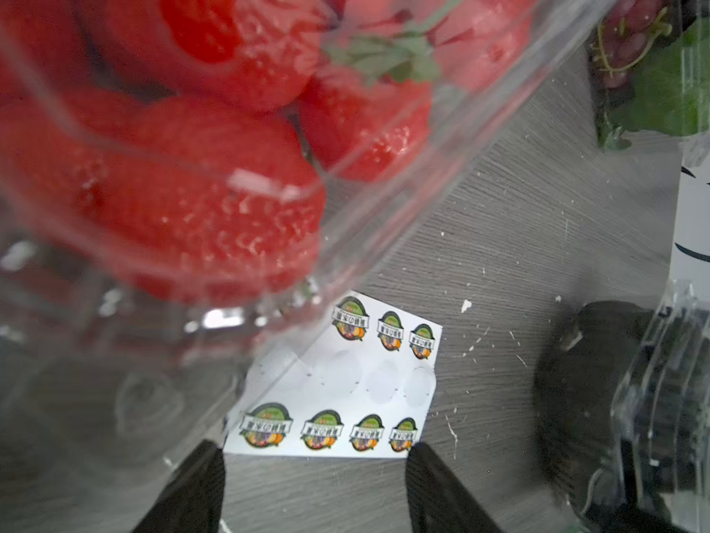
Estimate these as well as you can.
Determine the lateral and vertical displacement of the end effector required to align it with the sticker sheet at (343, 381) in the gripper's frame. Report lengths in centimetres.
You'd move 1.6 centimetres right and 2.1 centimetres down.
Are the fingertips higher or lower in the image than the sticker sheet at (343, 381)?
In the image, the fingertips appear lower than the sticker sheet at (343, 381).
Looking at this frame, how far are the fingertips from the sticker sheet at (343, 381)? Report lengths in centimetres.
Around 6.0 centimetres, I'd say.
